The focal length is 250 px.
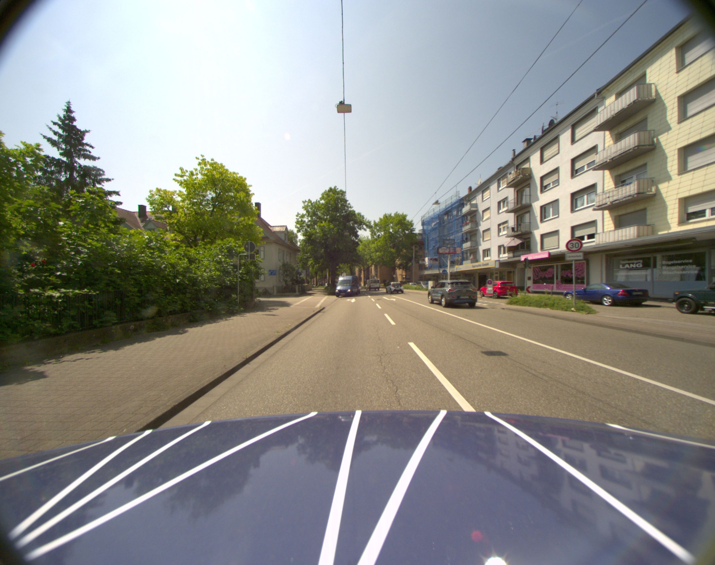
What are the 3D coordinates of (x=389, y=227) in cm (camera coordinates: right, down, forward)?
(719, -1344, 5879)

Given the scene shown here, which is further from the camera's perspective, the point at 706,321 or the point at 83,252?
the point at 706,321

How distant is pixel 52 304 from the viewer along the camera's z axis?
5566mm

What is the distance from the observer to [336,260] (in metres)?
39.8

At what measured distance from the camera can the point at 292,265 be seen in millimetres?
38328

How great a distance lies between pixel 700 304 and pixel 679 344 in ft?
24.2

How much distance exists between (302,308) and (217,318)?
6.82 metres

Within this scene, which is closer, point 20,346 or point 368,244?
point 20,346

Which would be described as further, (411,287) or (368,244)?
(368,244)

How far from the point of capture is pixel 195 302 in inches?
426

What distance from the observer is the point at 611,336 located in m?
7.35

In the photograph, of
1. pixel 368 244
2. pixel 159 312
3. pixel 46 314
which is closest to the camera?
pixel 46 314

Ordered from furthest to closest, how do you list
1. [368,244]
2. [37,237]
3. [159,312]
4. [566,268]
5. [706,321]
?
[368,244] > [566,268] > [706,321] > [159,312] > [37,237]

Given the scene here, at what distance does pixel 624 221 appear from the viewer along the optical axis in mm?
17230

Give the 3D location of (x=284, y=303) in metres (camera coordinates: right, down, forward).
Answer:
(-6.27, 1.50, 21.24)

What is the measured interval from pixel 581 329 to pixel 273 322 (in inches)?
441

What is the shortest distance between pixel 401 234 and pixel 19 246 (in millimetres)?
57391

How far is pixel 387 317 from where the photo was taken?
1191 centimetres

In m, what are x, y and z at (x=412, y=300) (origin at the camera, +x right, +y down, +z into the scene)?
(4.69, 1.29, 21.96)

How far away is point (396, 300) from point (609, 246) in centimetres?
1448

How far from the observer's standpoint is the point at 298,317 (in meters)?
12.1

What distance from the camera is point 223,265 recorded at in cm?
1359

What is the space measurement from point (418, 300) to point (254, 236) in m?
15.4
